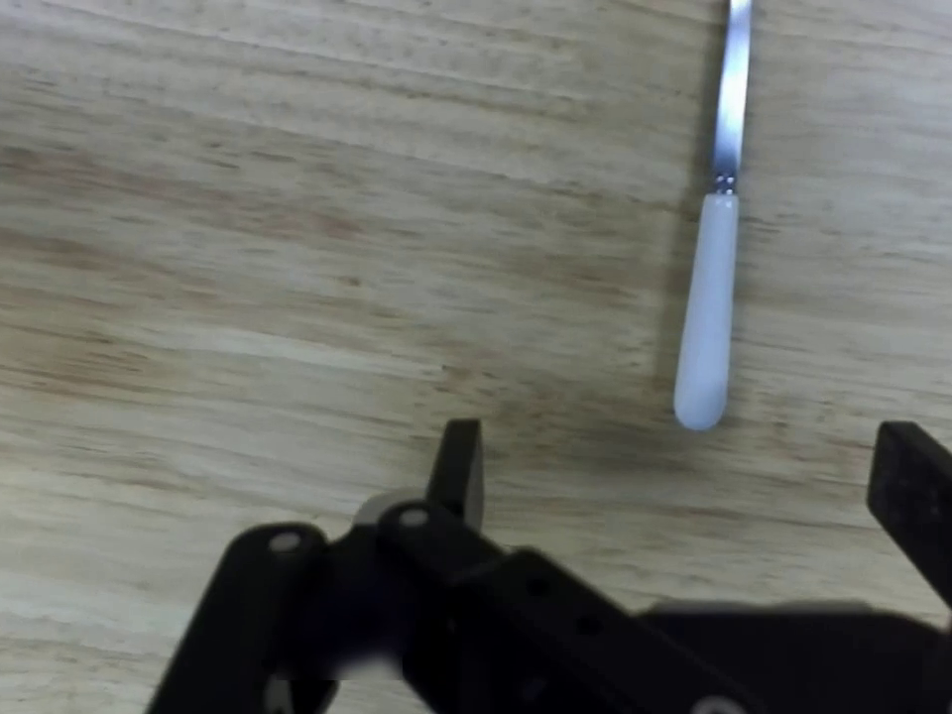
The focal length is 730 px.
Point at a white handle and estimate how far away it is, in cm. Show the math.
Location: (706, 328)
Edge pixels: (697, 430), (717, 194)
Apparent size = sqrt((717 - 697)^2 + (430 - 194)^2) = 237 px
Real size ≈ 6.0 cm
Depth = focal length * real size / apparent size = 730 * 6.0 / 237 = 18.5 cm
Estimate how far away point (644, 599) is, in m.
0.22
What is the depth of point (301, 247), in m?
0.18
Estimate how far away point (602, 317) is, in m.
0.19
